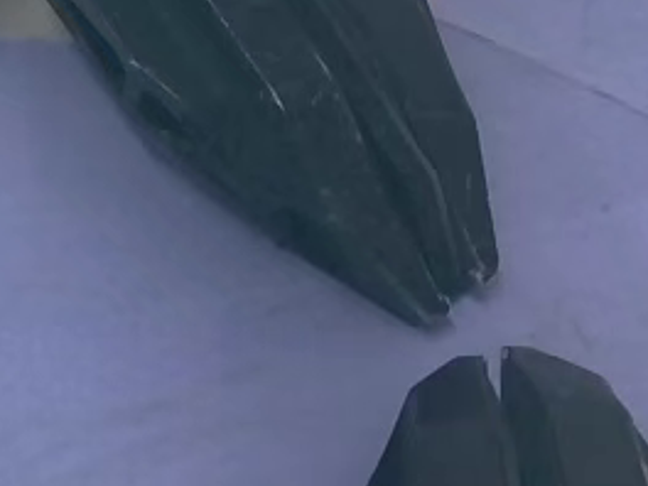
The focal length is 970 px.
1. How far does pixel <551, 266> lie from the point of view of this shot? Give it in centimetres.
10.6 cm
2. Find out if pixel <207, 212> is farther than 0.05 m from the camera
Yes
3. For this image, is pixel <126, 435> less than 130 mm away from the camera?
Yes
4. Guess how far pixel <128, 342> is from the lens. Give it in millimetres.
101 mm
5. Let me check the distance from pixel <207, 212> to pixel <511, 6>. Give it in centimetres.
4.9 cm
